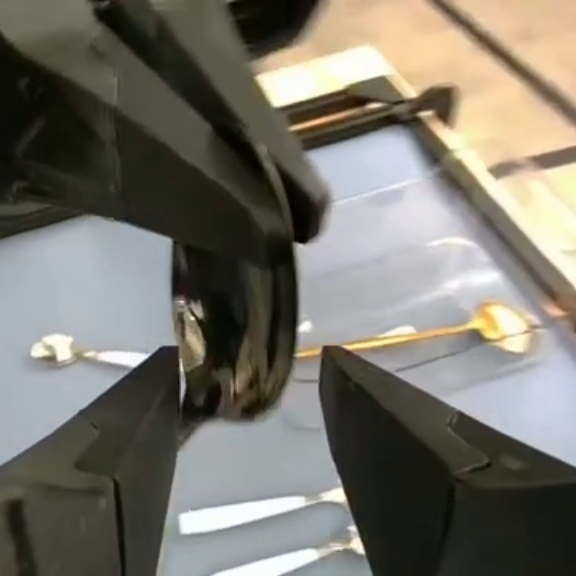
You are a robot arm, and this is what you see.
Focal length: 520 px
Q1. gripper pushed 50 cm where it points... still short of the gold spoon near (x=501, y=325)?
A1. No

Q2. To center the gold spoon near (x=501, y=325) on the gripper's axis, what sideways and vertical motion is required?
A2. It's 23 cm right and 13 cm down.

